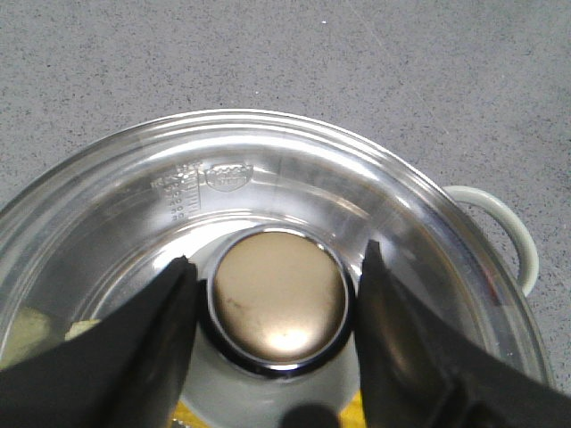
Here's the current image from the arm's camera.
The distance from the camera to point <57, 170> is 8 inches.
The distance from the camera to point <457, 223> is 9 inches.
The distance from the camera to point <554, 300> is 14 inches.
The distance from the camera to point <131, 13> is 18 inches.
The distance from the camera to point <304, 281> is 5 inches.
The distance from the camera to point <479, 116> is 18 inches.
